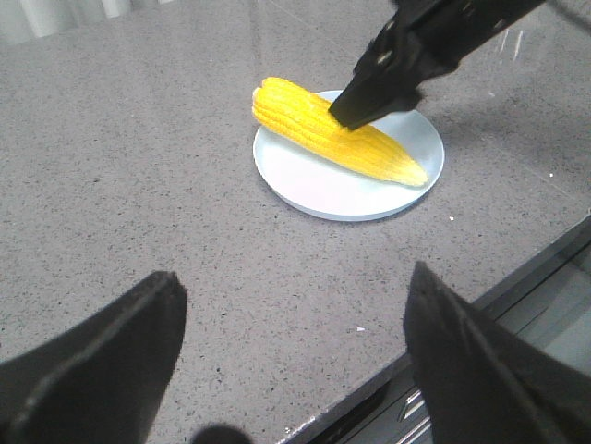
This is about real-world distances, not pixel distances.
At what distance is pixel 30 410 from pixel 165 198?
370 millimetres

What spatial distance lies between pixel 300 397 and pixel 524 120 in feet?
1.200

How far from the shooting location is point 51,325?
13.27 inches

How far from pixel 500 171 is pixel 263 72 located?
0.300 meters

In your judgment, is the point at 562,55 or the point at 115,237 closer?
the point at 115,237

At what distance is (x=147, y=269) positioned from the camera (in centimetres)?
36.8

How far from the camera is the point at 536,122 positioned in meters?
0.474

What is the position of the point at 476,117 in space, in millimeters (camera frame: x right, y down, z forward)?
(191, -89, 484)

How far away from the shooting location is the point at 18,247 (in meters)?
0.388

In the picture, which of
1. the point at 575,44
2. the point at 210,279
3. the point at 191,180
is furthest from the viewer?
the point at 575,44

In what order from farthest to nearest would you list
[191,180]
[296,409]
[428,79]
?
[191,180] → [428,79] → [296,409]

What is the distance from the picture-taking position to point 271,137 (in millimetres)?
464

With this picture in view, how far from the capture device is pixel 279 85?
42.8cm

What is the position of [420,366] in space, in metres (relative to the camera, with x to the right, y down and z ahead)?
(0.029, 0.038, 0.104)

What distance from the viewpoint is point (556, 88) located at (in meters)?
0.513

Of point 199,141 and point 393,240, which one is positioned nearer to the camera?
point 393,240

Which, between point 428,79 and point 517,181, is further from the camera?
point 517,181

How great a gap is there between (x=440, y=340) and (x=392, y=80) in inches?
10.14

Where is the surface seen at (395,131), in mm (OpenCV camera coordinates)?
(103, -72, 471)

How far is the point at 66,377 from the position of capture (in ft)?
0.226

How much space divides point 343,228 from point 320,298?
0.228 ft

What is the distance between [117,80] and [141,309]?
537 mm

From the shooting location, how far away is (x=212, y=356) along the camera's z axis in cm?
31.5
